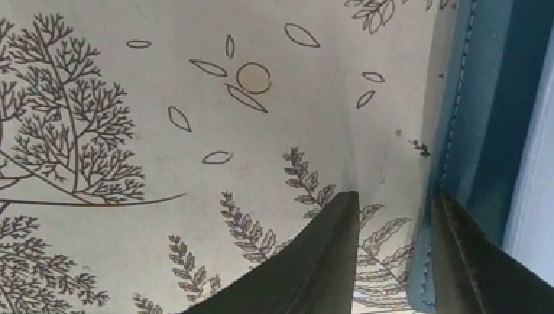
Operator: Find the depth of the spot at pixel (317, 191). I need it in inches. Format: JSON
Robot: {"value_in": 5.9}
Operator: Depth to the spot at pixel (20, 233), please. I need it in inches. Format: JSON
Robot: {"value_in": 6.4}
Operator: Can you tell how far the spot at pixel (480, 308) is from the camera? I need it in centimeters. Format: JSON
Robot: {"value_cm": 7.7}
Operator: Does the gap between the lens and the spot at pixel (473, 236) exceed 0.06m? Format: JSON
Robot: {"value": true}
